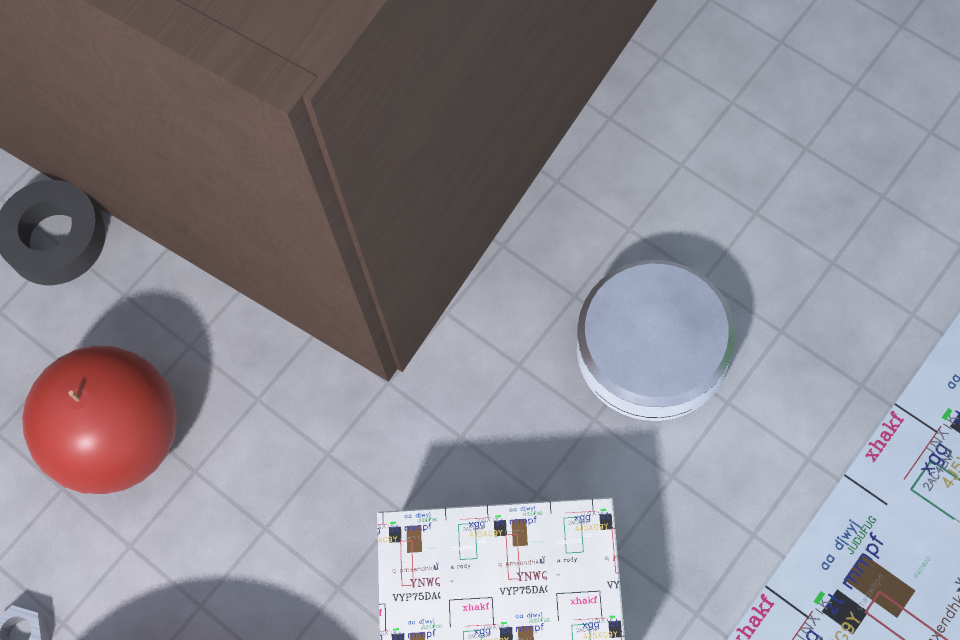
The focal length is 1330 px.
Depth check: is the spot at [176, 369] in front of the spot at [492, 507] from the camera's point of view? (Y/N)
N
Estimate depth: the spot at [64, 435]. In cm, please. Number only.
67.6
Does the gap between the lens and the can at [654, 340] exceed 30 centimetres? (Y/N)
Y
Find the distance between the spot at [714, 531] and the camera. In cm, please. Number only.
71.0
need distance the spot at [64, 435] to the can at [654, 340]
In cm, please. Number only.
31.1
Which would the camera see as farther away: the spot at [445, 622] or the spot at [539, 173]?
spot at [539, 173]
